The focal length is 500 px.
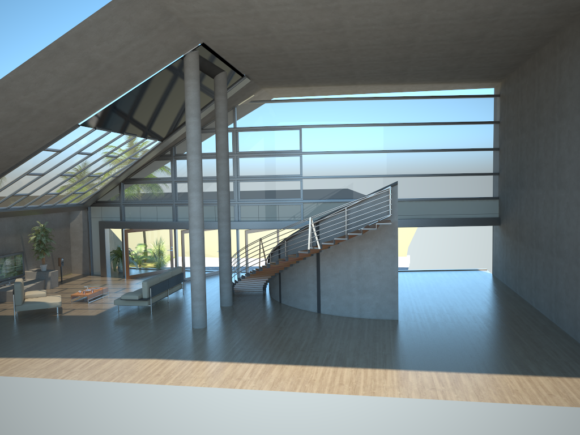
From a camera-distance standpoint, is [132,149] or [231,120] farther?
[231,120]

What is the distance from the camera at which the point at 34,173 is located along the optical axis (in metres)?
14.4

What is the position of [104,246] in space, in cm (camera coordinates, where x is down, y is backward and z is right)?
(118, -2033, -751)

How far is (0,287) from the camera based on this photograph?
16.8m

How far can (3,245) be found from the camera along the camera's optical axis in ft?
57.5

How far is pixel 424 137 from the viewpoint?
60.2ft

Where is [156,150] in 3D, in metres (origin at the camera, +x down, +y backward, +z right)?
(-2.43, -18.22, -4.86)

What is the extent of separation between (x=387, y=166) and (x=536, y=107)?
564cm

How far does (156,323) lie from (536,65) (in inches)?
495

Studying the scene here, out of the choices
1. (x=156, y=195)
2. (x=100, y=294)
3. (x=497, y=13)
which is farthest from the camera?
(x=156, y=195)

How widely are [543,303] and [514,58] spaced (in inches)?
275

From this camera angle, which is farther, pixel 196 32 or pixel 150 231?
pixel 150 231

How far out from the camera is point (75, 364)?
1030cm

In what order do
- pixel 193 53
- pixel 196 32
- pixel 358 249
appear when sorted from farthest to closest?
pixel 358 249 > pixel 193 53 > pixel 196 32

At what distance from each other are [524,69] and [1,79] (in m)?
13.8

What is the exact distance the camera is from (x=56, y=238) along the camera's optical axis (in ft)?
66.8

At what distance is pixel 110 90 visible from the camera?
12.1m

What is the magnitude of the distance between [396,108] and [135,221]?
10931 millimetres

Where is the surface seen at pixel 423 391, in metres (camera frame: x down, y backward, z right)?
(2.99, -8.63, 2.29)

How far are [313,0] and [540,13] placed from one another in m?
4.99

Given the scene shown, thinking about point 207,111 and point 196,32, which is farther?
point 207,111

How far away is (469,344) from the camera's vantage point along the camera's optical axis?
438 inches

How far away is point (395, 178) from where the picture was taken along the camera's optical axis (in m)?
18.4
